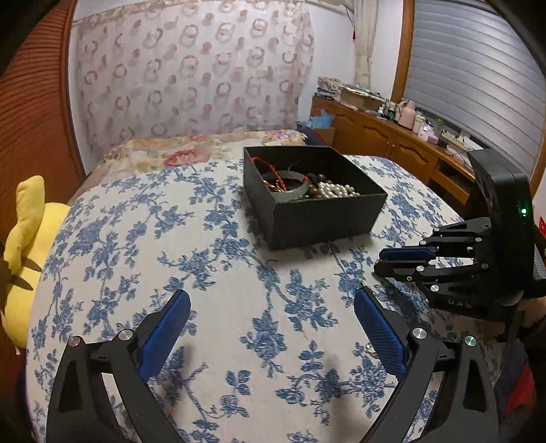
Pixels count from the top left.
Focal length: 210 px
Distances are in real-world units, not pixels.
* **point-to-point distance the point at (x=228, y=188)–the point at (x=205, y=80):** 186.4 centimeters
* **camera-to-point at (x=346, y=179) distance:** 25.8 centimeters
* **depth of the point at (x=248, y=272):** 18.0 centimeters
* **the point at (x=391, y=168) depth value:** 41.2 centimeters
* **the point at (x=164, y=217) z distance from camera:** 22.2 centimeters
* **the point at (x=205, y=80) depth value:** 147.0 centimeters
* **the point at (x=228, y=188) depth from viewpoint:** 27.5 centimeters
* **depth to the point at (x=153, y=199):** 24.6 centimeters
